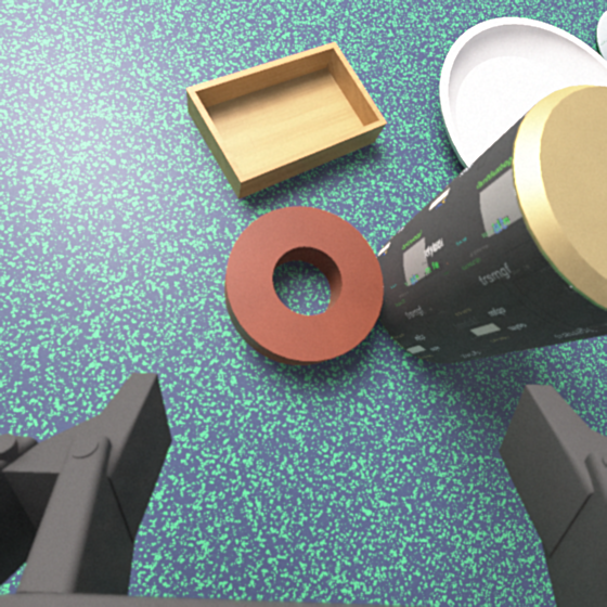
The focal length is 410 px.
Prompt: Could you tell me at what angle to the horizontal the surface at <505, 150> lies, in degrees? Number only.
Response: 90

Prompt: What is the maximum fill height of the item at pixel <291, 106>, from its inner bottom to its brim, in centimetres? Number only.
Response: 1.4

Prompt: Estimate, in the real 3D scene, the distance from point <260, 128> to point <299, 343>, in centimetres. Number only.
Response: 11.7

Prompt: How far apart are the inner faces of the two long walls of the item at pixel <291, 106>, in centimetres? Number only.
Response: 4.8

